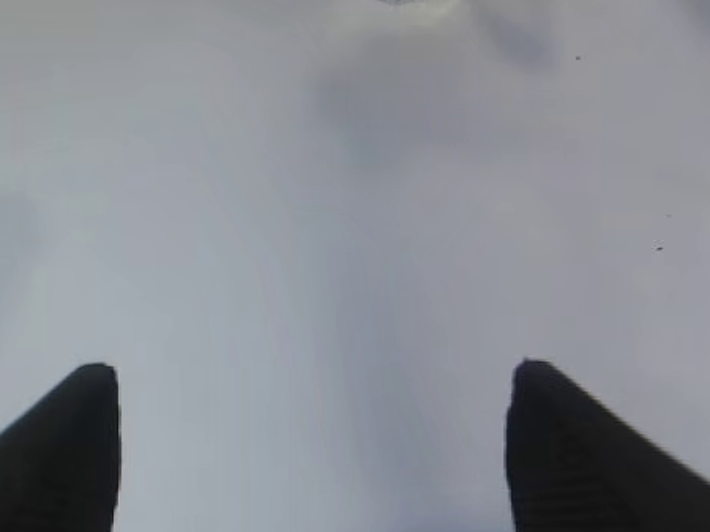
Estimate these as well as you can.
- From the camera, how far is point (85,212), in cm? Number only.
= 34.4
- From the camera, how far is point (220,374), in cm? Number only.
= 34.8
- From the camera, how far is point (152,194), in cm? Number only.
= 35.0
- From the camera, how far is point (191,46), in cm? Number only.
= 35.8
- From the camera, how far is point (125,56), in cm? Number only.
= 35.3
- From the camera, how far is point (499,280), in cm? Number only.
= 37.1
